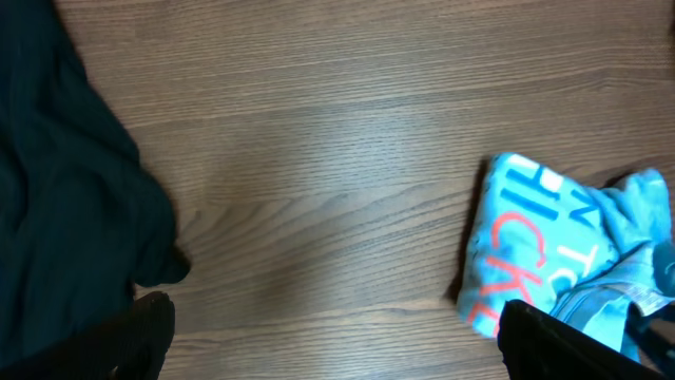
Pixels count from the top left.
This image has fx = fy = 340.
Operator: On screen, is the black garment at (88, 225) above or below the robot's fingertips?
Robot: above
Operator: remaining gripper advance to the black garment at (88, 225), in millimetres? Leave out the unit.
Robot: 188
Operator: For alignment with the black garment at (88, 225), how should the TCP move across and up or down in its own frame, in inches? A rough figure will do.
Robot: left 9, then down 4
